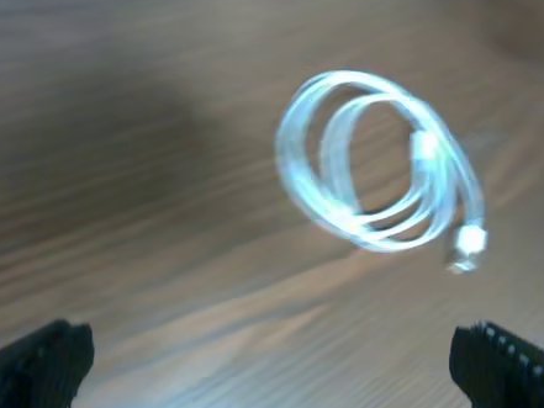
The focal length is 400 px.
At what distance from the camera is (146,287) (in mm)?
188

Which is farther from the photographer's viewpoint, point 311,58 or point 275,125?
point 311,58

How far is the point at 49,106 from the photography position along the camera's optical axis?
7.61 inches

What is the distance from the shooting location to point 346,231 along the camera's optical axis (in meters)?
0.23

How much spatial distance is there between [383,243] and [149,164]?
0.14 meters

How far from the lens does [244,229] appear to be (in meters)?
0.21

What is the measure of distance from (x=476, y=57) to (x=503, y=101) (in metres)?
0.04

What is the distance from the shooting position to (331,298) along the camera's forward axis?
219 millimetres

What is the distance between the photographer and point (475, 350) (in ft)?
0.31

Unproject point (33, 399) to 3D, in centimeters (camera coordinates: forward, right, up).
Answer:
(8.1, -4.9, -4.0)

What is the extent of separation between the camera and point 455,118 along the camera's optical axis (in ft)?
0.93

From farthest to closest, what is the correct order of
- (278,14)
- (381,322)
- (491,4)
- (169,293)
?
(491,4), (278,14), (381,322), (169,293)

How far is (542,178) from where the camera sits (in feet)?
0.99

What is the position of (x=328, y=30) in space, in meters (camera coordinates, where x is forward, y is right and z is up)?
(0.264, 0.038, 0.115)

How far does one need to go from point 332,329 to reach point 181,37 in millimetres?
182

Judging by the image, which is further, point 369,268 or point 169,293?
point 369,268

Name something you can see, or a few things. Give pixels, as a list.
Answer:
- blurred white cable (378, 162)

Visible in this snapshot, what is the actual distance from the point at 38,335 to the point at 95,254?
10.6 centimetres
